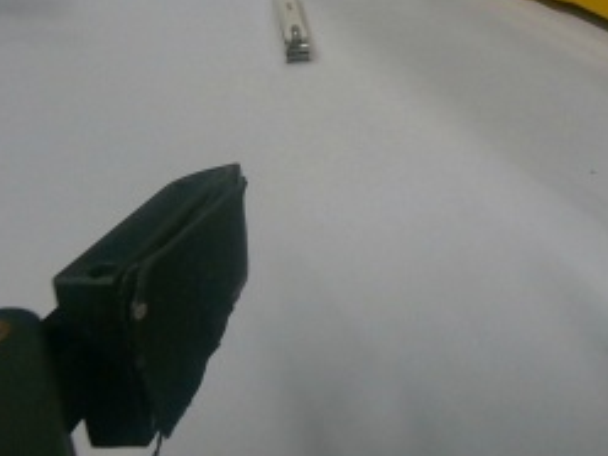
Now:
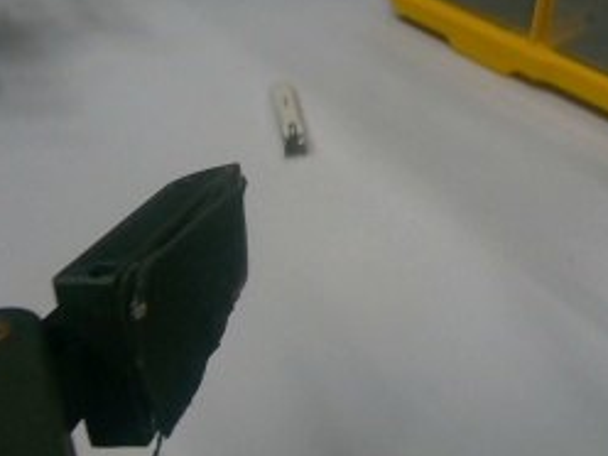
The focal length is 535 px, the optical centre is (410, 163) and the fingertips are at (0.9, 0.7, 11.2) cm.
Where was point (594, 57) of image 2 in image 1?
out of view
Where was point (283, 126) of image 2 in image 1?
[285, 30]
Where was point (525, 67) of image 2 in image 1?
out of view
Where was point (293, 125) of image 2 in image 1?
[296, 29]
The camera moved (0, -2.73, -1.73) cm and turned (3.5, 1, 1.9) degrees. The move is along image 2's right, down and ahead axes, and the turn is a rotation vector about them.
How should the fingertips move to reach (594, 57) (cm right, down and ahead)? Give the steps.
Same point in image 1: out of view, so can't triangulate
Estimated depth ≈ 32.3 cm
Right of the camera = (x - centre x) · depth / focal length = (594 - 410) · 32.3 / 535 = 11.1 cm
Down from the camera = (y - centre y) · depth / focal length = (57 - 163) · 32.3 / 535 = -6.4 cm
Offset = (right, down, depth) - fingertips = (11.1, -6.4, 32.3) - (0.9, 0.7, 11.2) = (10.2, -7.1, 21.1) cm
Is that point where the fingertips would close? no
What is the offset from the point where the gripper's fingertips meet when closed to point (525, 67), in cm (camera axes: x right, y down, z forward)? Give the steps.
Same point in image 1: out of view, so can't triangulate
Estimated depth ≈ 34.7 cm
Right of the camera = (x - centre x) · depth / focal length = (525 - 410) · 34.7 / 535 = 7.5 cm
Down from the camera = (y - centre y) · depth / focal length = (67 - 163) · 34.7 / 535 = -6.2 cm
Offset = (right, down, depth) - fingertips = (7.5, -6.2, 34.7) - (0.9, 0.7, 11.2) = (6.6, -6.9, 23.5) cm
Is that point where the fingertips would close? no
